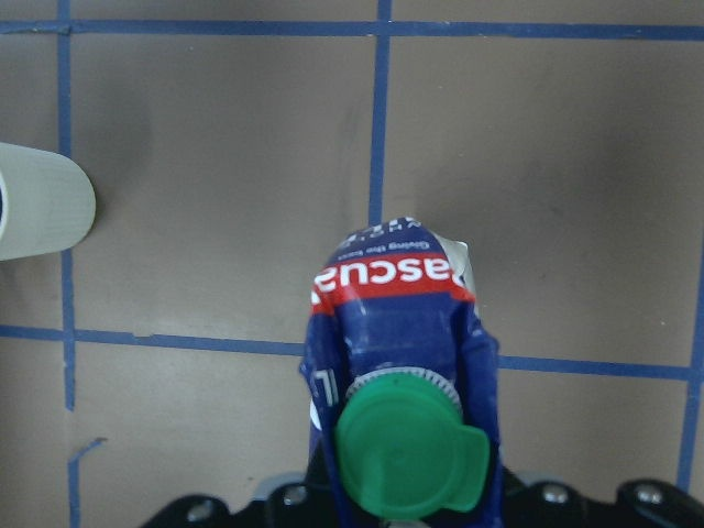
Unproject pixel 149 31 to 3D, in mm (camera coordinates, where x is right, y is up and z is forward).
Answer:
(-152, 172, 378)

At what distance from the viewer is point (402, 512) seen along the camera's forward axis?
0.367ft

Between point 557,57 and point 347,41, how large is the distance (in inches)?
5.80

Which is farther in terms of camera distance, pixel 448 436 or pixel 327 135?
pixel 327 135

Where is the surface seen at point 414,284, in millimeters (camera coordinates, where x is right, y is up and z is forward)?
(15, -5, 130)

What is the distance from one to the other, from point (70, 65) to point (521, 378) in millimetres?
414

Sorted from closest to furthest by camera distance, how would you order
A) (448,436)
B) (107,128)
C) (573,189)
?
(448,436) < (573,189) < (107,128)

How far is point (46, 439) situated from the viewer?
1.391 ft

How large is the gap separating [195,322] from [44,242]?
11.8 centimetres

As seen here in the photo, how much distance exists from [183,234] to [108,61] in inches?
5.55

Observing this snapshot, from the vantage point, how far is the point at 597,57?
1.155 ft

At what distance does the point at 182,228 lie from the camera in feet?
1.289

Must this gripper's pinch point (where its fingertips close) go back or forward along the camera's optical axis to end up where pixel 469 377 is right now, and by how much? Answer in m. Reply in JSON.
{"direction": "back", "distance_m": 0.036}

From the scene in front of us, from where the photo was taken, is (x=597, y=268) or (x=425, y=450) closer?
(x=425, y=450)

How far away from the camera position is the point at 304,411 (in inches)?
15.78

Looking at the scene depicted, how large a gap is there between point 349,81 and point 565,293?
0.720 feet

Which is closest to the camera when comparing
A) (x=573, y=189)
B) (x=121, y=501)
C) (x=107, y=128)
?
(x=573, y=189)

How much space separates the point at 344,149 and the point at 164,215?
14.8 cm

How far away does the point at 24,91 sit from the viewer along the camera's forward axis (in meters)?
0.392

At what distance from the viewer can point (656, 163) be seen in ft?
1.171

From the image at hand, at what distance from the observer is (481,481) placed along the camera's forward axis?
0.367ft

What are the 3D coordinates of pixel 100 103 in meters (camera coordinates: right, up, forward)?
(-0.192, 0.122, 0.388)

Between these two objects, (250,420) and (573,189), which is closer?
(573,189)

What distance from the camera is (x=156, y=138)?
0.386 m

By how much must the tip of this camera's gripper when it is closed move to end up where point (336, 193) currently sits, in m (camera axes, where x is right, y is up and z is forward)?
(-0.025, 0.110, 0.219)

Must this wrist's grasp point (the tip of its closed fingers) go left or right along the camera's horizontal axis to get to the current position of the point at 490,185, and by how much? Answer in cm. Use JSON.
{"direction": "right", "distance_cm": 8.6}

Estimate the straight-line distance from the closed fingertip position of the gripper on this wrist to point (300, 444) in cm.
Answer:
26.4
